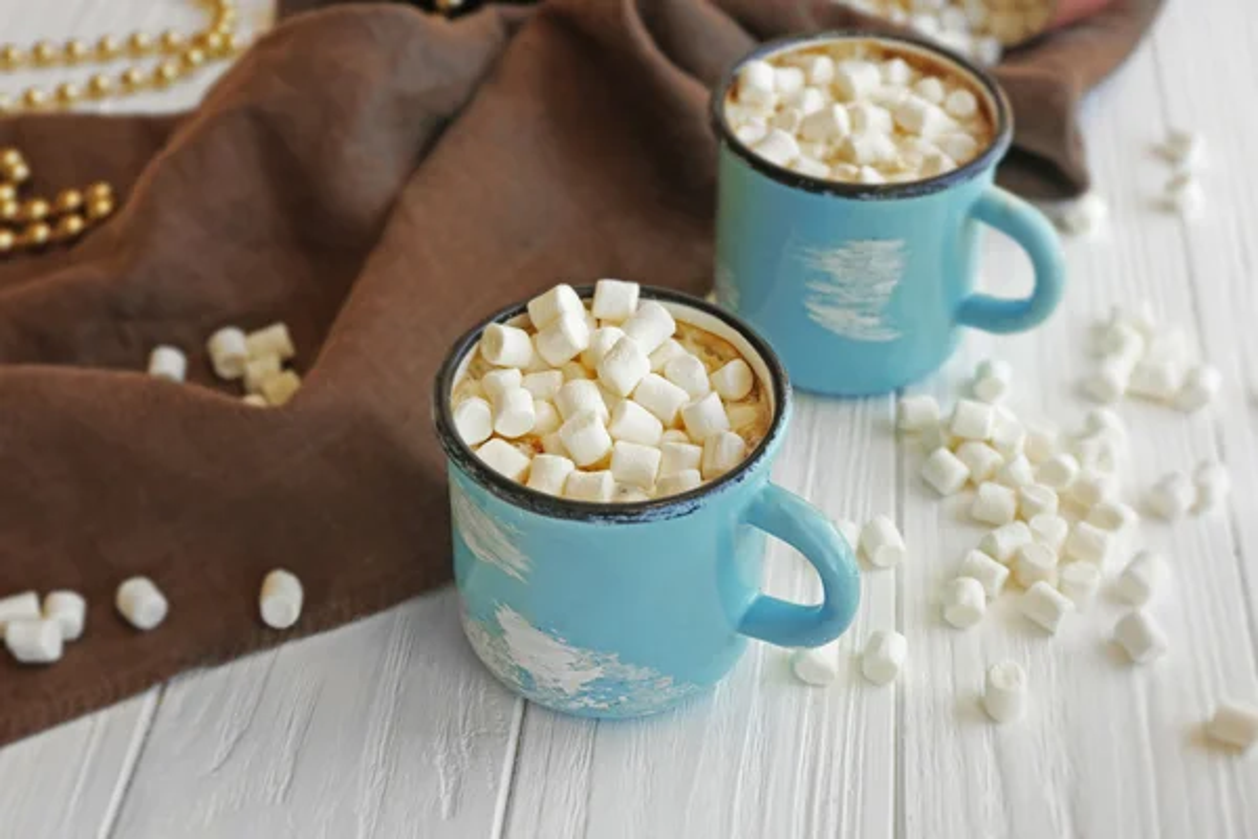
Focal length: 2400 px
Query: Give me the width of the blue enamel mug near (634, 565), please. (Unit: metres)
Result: The span of the blue enamel mug near (634, 565) from edge to edge is 0.097 metres.
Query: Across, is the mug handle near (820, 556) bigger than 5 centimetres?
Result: No
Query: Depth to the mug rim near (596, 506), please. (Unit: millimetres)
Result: The mug rim near (596, 506) lies at roughly 571 millimetres from the camera.
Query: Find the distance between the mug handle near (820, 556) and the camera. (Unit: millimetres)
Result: The mug handle near (820, 556) sits 587 millimetres from the camera.
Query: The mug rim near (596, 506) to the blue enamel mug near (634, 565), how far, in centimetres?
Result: The direct distance between the mug rim near (596, 506) and the blue enamel mug near (634, 565) works out to 2.2 centimetres.
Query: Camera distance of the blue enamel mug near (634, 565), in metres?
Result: Relative to the camera, the blue enamel mug near (634, 565) sits at a depth of 0.584 metres.
